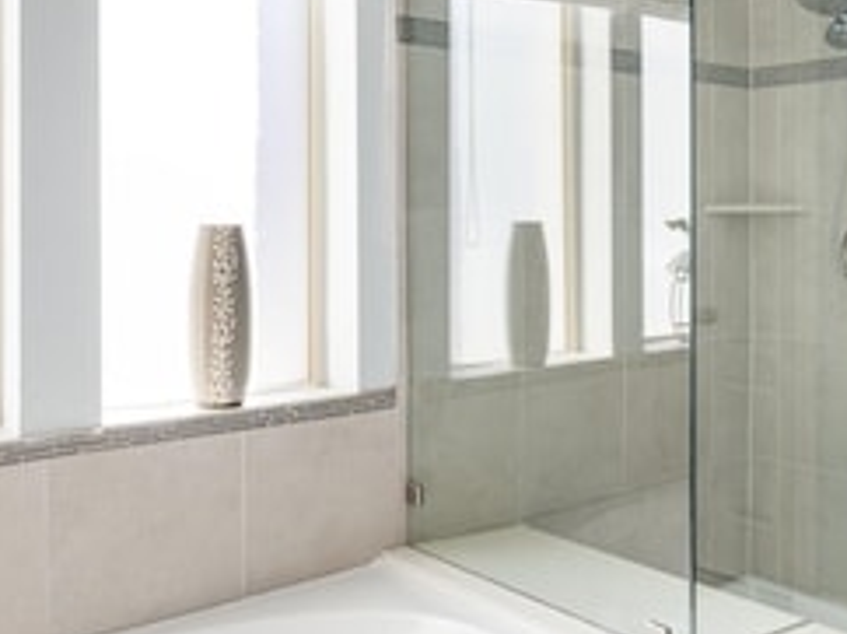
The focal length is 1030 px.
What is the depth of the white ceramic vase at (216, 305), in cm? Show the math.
Edge pixels: (221, 222), (220, 410)
Physical size: about 38.0 cm
Size in the image = sqrt((221 - 220)^2 + (410 - 222)^2) = 188 px
Distance from the camera = focal length * physical size / size in the image = 1030 * 38.0 / 188 = 208.2 cm
